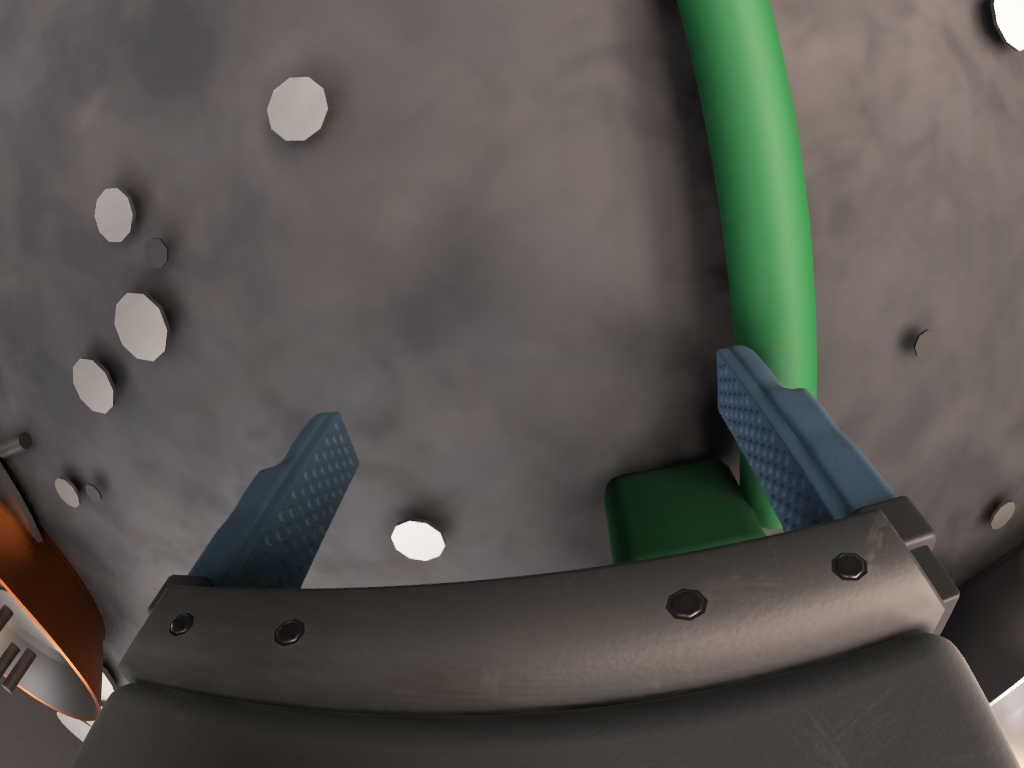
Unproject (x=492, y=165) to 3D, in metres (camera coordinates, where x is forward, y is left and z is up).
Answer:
(0.153, 0.006, 0.067)

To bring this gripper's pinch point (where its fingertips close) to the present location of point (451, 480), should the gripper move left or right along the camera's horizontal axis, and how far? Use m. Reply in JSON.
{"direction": "left", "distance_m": 0.028}

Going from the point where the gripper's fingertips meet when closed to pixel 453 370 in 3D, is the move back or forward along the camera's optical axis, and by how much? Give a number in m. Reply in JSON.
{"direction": "forward", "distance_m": 0.032}

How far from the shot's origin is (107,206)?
0.151 m

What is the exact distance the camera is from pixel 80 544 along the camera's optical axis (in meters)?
0.251

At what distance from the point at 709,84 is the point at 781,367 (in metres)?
0.080

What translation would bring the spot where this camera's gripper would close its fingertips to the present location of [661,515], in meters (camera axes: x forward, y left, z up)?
(0.012, -0.044, -0.035)

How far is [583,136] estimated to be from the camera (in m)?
0.148

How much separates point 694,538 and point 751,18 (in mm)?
147

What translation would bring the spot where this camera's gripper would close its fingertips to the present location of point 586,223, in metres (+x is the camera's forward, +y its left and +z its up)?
(0.007, -0.019, 0.058)

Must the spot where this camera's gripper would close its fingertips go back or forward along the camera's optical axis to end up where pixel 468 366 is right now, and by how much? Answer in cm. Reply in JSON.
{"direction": "forward", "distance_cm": 3.1}

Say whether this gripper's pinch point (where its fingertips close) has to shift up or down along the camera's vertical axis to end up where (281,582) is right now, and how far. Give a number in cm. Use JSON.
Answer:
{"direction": "down", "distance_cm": 3.7}

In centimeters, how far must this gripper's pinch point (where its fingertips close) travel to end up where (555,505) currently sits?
7.0

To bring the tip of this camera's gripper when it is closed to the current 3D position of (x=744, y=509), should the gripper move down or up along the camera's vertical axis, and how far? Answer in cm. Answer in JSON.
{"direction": "down", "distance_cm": 3.3}

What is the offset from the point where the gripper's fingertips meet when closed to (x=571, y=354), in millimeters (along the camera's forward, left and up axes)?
(27, -16, 18)

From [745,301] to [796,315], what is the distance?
0.59 inches

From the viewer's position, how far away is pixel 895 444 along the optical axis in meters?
0.189

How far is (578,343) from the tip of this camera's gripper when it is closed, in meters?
0.038

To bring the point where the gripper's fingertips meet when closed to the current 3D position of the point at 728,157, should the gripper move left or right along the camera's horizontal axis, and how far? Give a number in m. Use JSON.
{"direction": "right", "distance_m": 0.052}

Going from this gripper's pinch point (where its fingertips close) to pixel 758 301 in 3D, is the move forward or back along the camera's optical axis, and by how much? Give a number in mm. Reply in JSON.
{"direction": "back", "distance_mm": 20}
